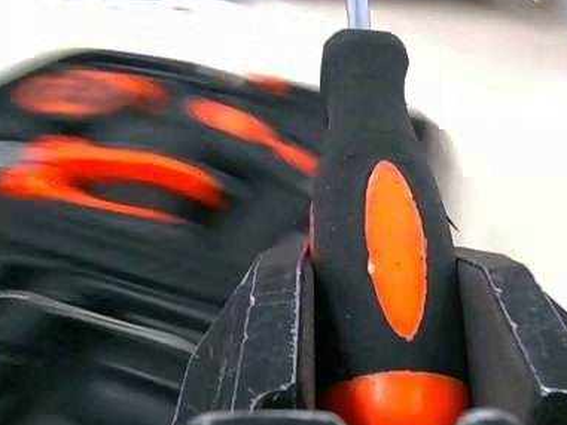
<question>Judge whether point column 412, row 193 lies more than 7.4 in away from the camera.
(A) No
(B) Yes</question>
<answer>A</answer>
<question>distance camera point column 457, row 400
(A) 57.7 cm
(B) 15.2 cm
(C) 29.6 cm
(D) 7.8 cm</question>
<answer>D</answer>
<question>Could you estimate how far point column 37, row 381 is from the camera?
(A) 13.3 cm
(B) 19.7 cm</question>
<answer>B</answer>
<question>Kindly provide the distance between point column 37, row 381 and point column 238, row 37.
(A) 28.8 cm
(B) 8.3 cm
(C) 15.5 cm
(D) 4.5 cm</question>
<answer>A</answer>
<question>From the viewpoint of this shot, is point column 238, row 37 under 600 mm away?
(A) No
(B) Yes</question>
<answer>B</answer>
